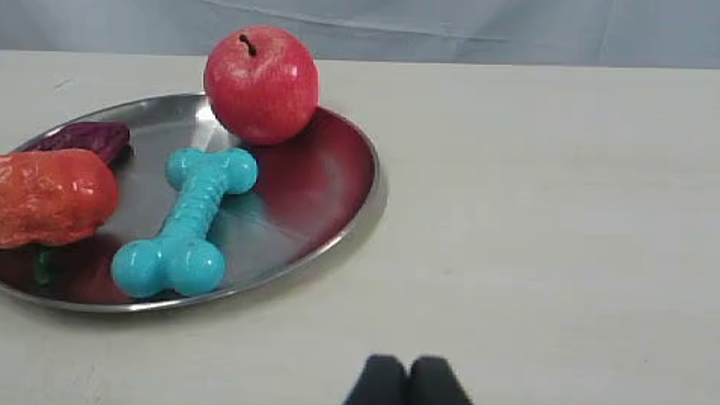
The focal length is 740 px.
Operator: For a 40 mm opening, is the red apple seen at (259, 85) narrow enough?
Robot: no
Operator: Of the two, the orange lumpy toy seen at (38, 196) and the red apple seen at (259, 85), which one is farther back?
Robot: the red apple
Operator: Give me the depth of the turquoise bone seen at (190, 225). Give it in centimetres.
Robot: about 43.4 cm
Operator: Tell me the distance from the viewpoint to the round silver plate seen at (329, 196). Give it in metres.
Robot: about 0.495 m
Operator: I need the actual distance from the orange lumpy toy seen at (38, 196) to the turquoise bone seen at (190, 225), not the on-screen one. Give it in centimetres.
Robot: about 8.1 cm
